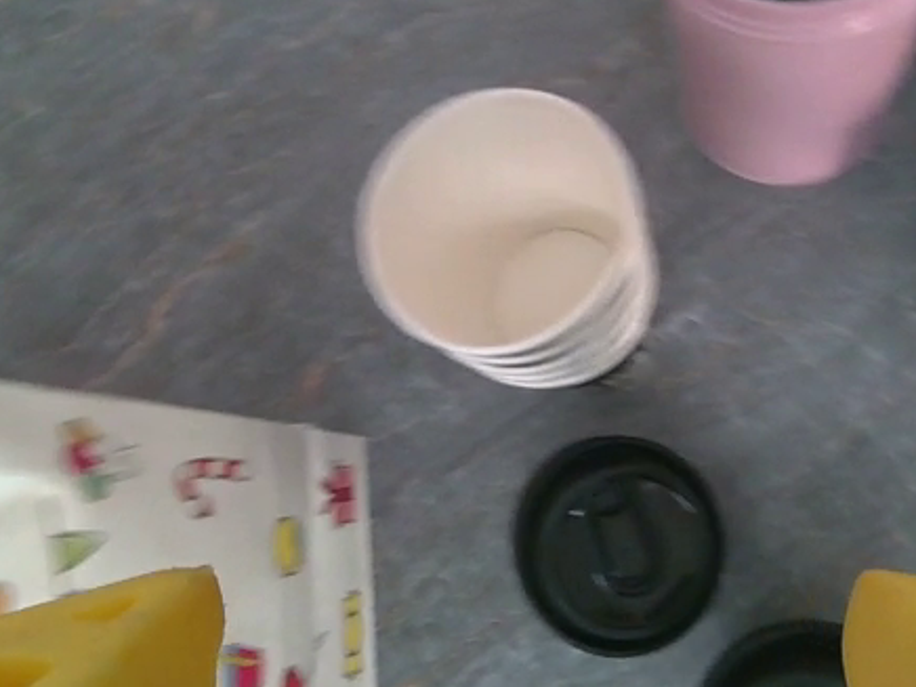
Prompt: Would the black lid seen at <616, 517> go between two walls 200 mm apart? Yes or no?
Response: yes

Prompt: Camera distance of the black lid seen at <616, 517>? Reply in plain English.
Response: Somewhere near 331 mm.

